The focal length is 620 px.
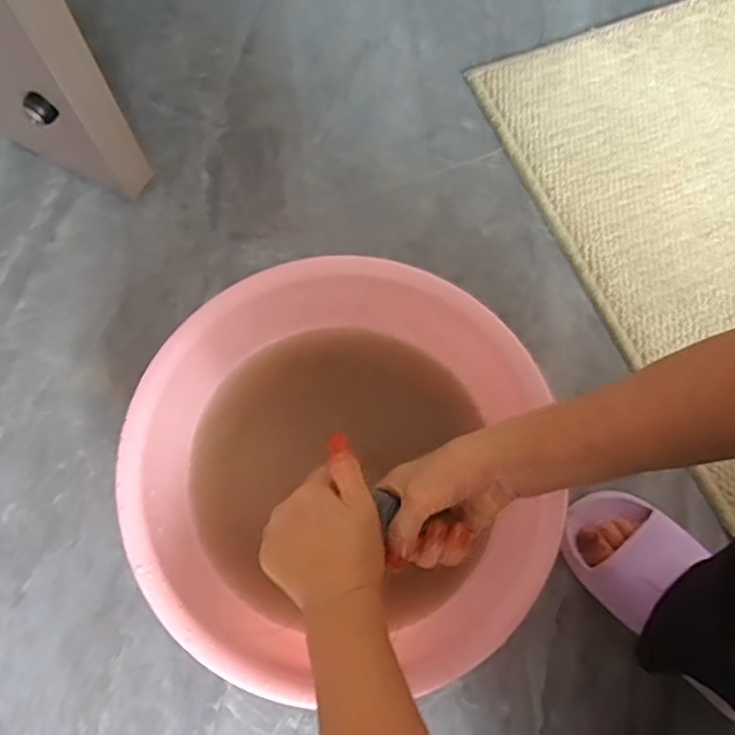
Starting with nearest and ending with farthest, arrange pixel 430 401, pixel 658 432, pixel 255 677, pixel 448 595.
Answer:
1. pixel 658 432
2. pixel 255 677
3. pixel 448 595
4. pixel 430 401

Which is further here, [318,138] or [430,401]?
[318,138]

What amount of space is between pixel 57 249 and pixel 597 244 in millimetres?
608

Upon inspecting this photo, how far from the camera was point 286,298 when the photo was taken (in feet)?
1.88

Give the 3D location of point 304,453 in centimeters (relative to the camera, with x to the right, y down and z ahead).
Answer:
(-6.3, 8.5, 61.4)

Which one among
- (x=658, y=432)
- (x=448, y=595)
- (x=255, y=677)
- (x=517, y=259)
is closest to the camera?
(x=658, y=432)

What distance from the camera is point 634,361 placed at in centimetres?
67.0

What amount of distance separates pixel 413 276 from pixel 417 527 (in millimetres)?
237

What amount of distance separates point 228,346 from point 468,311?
0.22m

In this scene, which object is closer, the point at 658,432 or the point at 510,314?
the point at 658,432

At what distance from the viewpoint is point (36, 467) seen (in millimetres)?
626

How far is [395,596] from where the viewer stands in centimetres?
57.1

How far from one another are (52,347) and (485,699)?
0.56 metres

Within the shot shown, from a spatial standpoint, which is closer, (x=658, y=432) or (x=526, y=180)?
(x=658, y=432)

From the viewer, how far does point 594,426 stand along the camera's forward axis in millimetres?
397

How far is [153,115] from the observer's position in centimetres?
75.4

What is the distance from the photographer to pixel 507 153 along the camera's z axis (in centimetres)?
75.3

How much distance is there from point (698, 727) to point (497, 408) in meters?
0.34

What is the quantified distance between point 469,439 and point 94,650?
1.331ft

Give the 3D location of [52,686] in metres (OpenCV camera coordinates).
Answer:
(-0.283, 0.286, 0.558)

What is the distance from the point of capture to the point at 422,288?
0.57m

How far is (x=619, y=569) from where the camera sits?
57.8cm

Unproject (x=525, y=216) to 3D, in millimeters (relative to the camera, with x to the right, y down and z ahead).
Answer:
(184, -175, 723)
